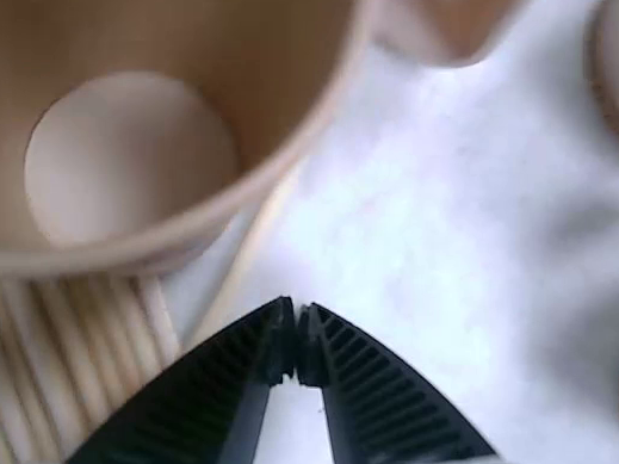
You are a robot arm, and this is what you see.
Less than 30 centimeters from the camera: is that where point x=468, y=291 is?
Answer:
yes
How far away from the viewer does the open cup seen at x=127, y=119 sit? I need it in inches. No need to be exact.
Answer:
around 6 inches
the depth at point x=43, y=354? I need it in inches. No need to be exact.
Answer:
around 5 inches
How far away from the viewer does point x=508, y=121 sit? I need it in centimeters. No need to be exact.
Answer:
around 15 centimeters
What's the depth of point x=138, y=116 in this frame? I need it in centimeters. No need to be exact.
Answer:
around 15 centimeters
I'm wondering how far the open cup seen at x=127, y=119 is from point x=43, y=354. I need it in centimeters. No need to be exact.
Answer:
around 6 centimeters
